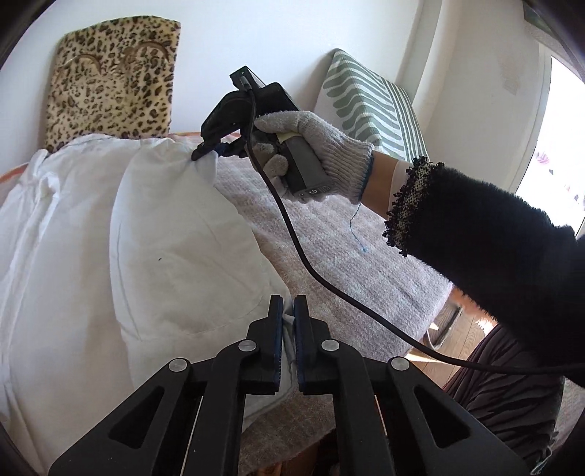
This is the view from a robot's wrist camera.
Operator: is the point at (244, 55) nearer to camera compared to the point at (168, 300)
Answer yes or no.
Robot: no
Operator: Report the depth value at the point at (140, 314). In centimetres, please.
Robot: 13.7
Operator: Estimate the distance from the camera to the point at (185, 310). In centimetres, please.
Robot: 15.3
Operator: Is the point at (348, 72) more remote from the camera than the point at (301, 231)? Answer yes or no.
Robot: yes
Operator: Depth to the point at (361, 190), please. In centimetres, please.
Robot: 20.3
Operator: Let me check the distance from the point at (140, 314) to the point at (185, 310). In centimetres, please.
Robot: 3.7
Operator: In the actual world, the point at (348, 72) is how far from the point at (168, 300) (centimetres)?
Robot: 77.9
